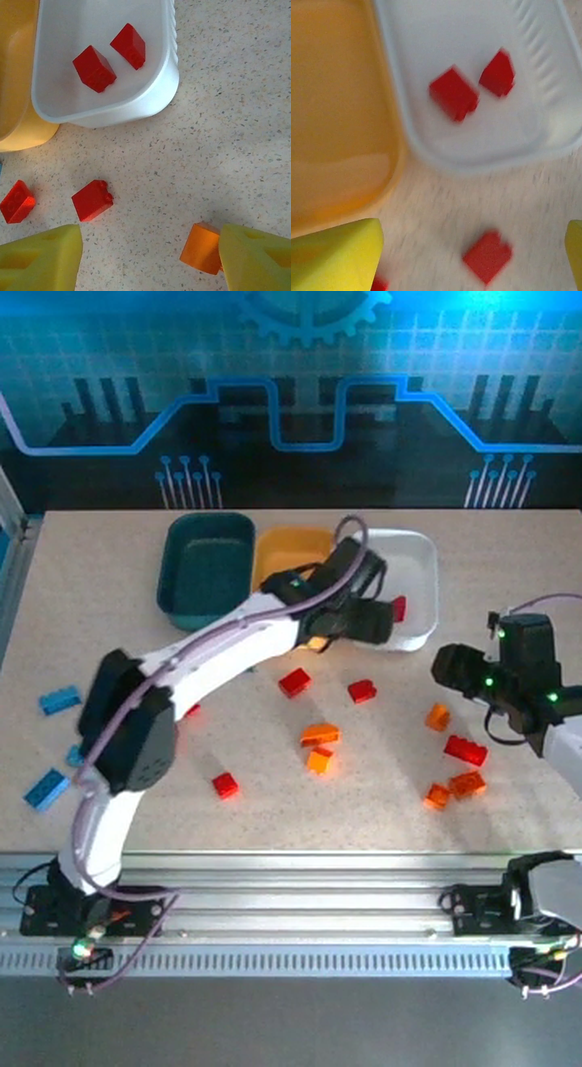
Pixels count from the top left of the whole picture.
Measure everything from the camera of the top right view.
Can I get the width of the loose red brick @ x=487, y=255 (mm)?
38 millimetres

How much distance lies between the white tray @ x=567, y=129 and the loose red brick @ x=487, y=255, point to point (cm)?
13.6 centimetres

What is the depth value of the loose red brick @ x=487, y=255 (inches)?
8.4 inches

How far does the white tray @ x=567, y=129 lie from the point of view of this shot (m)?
0.218 metres

